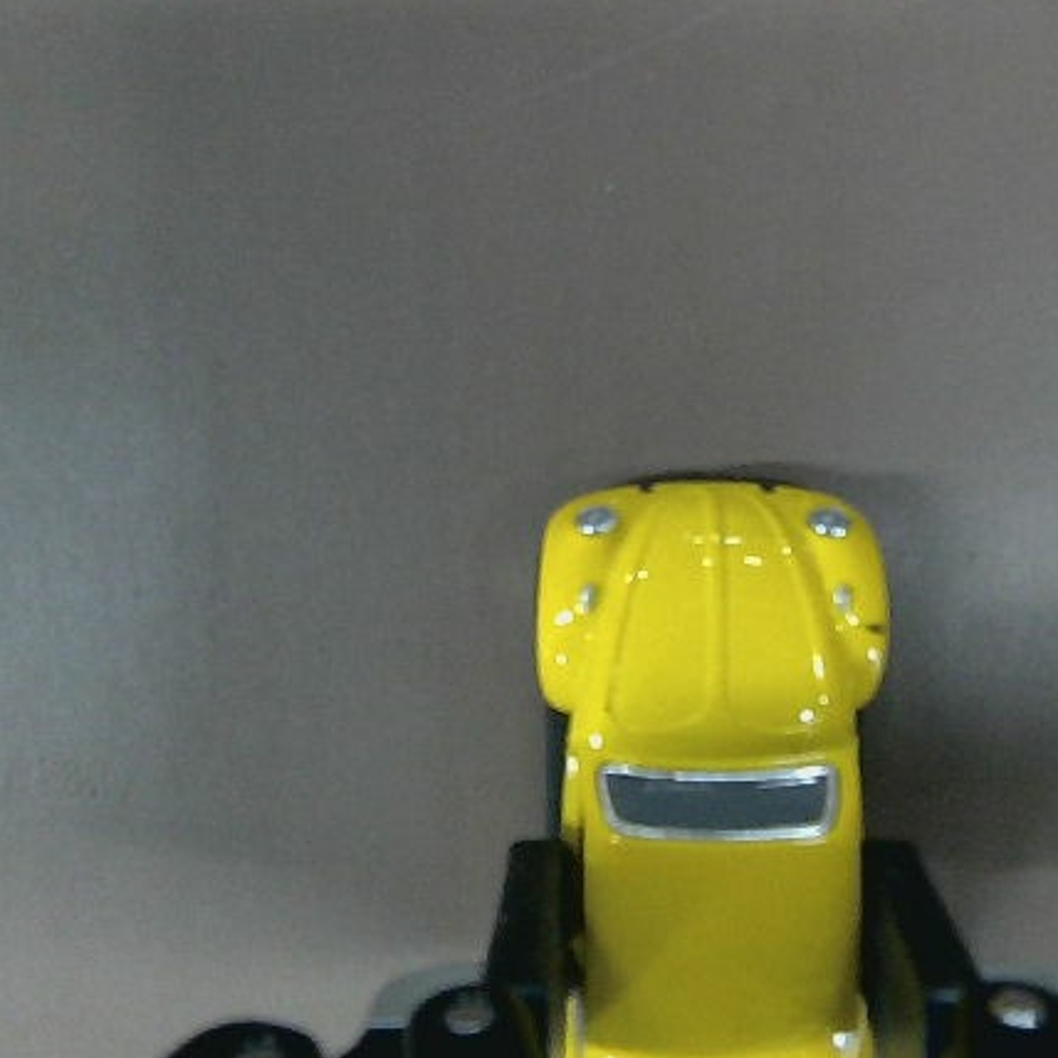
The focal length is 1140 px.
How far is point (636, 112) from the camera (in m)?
0.169
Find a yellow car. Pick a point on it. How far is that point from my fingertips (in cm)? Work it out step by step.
Where the fingertips would meet: pixel (722, 899), depth ≈ 16.0 cm
Yellow car: pixel (713, 619), depth ≈ 14.6 cm
Ahead = object depth - fingertip depth = 14.6 - 16.0 = -1.4 cm
Right of the fingertips ≈ -0.2 cm
Down from the fingertips ≈ -4.1 cm
Total distance = sqrt(ahead^2 + right^2 + down^2) = sqrt((-1.4)^2 + (-0.2)^2 + (-4.1)^2) = 4.3 cm
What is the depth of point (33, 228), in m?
0.169
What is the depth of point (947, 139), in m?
0.170
